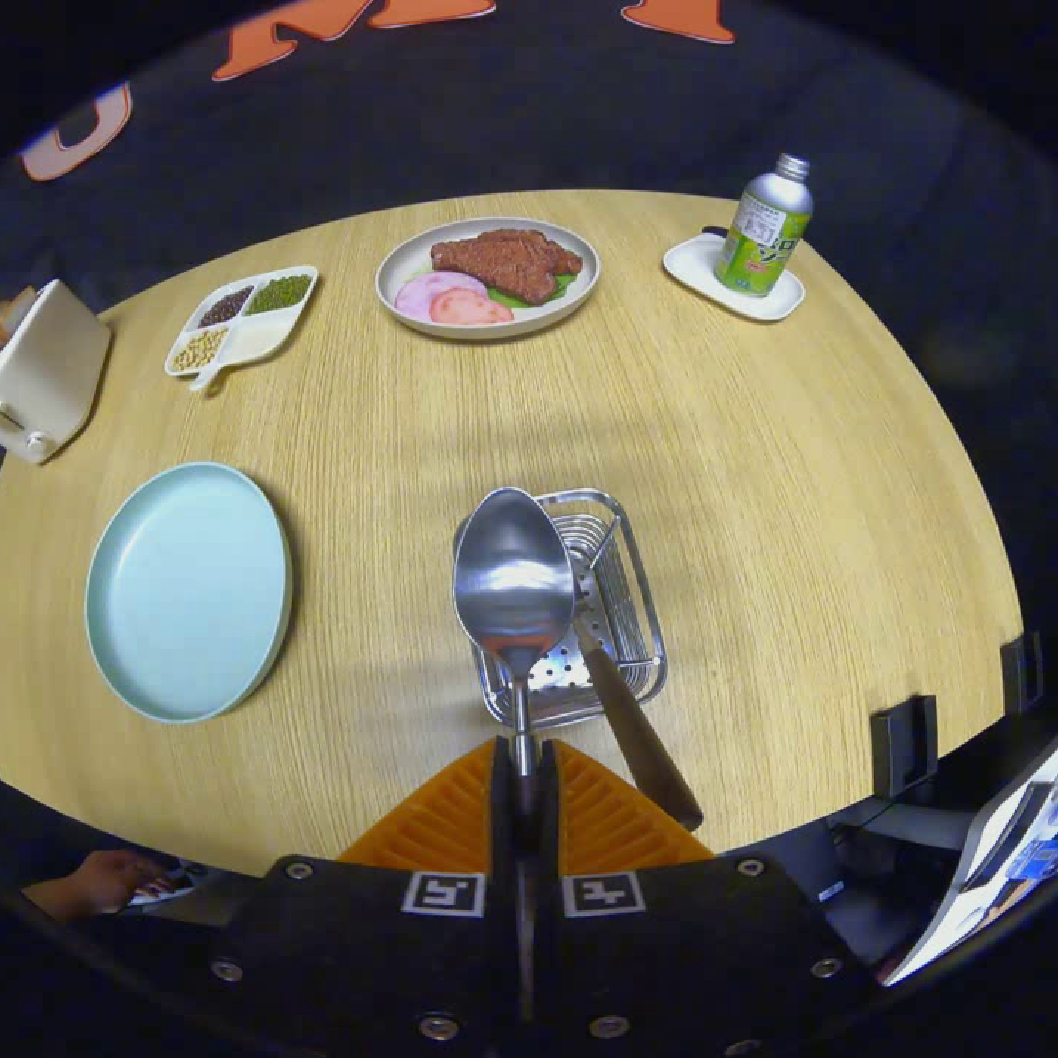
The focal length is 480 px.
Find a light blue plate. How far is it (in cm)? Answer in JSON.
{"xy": [191, 565], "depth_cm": 30.2}
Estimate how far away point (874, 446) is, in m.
0.32
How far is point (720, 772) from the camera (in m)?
0.26
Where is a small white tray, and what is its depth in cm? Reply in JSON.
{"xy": [688, 260], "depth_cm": 39.3}
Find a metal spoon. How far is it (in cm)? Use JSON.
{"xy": [511, 551], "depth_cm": 15.8}
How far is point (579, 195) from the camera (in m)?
0.46
